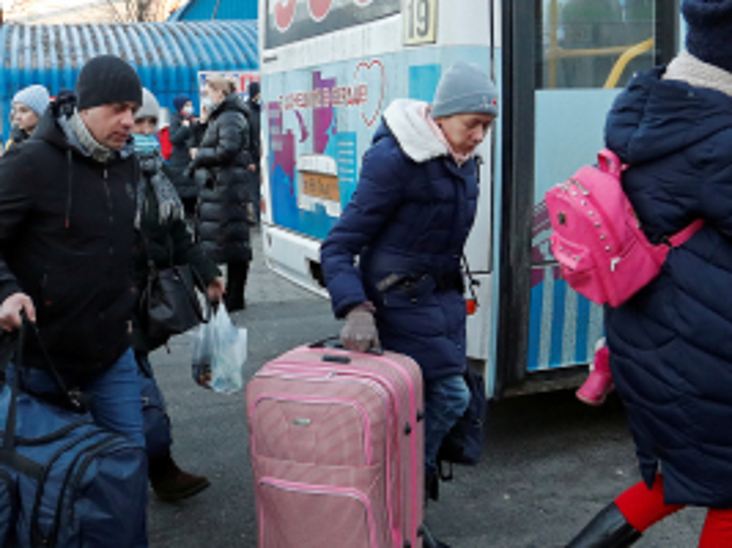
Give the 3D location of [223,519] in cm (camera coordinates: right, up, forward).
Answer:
(-62, -107, 435)

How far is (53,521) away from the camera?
9.89 feet

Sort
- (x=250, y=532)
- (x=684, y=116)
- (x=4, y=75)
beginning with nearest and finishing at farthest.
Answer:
(x=684, y=116) < (x=250, y=532) < (x=4, y=75)

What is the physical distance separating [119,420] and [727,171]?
2.19 meters

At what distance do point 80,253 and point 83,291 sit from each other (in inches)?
5.2

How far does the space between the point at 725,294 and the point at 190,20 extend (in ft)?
66.2

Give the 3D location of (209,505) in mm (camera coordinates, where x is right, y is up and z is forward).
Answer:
(-706, -1042, 4502)

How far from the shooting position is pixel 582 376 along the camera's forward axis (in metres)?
5.01

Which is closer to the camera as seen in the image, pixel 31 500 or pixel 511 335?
pixel 31 500

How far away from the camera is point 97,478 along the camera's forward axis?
3.04m

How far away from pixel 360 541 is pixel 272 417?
19.6 inches

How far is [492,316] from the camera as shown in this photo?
462cm

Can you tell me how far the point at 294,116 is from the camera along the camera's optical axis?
5886 millimetres

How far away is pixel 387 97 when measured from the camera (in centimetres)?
475

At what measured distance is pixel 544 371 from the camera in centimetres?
486

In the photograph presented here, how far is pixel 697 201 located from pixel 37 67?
15.7 meters

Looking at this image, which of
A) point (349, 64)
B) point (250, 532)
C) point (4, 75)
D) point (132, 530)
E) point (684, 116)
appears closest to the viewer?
point (684, 116)

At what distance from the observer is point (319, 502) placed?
10.9 ft

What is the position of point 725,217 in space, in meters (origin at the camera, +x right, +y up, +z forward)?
(0.89, 0.14, 2.67)

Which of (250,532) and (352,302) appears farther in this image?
(250,532)

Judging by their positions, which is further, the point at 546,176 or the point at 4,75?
the point at 4,75

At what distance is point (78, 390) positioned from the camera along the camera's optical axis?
11.7ft

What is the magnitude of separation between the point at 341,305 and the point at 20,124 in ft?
15.1
